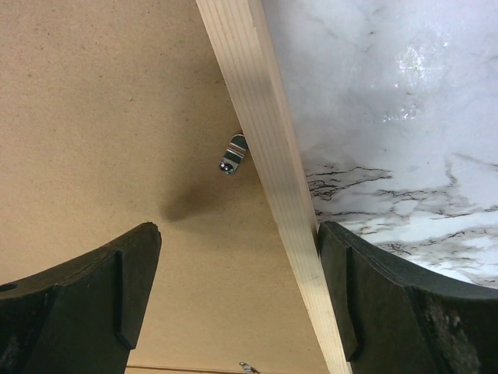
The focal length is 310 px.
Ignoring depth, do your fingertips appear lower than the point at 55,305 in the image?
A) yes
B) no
B
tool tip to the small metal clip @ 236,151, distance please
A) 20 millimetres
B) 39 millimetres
B
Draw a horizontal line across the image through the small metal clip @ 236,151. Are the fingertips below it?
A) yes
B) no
A
